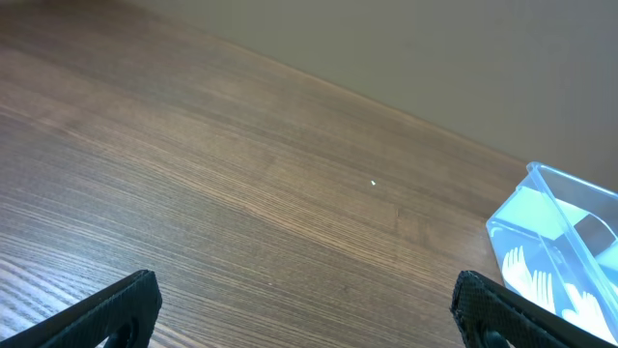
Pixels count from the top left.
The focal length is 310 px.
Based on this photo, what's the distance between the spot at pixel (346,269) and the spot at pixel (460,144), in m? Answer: 0.399 metres
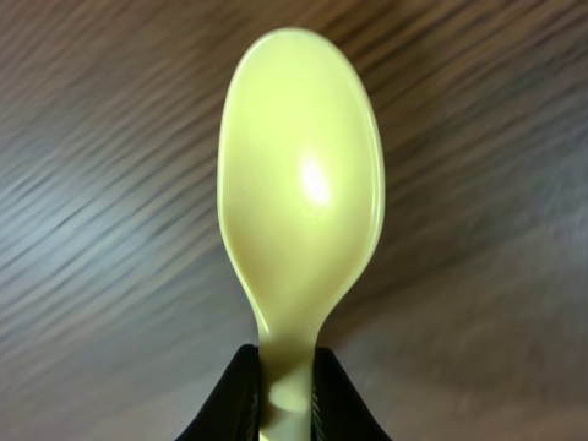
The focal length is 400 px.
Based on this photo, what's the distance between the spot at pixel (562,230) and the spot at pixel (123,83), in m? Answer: 0.104 metres
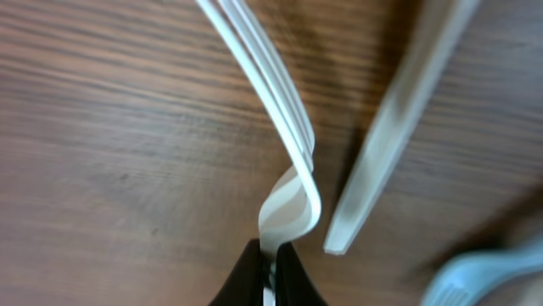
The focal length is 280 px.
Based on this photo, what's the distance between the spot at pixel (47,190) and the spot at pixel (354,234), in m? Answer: 0.122 metres
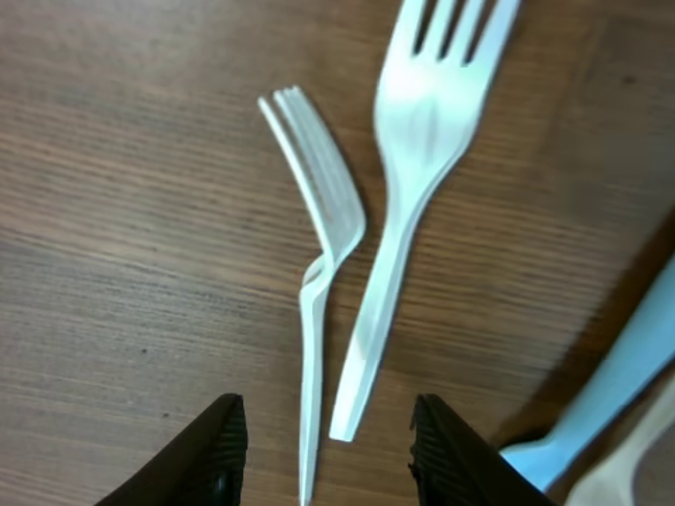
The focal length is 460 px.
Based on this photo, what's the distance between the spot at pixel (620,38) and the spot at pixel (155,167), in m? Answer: 0.128 metres
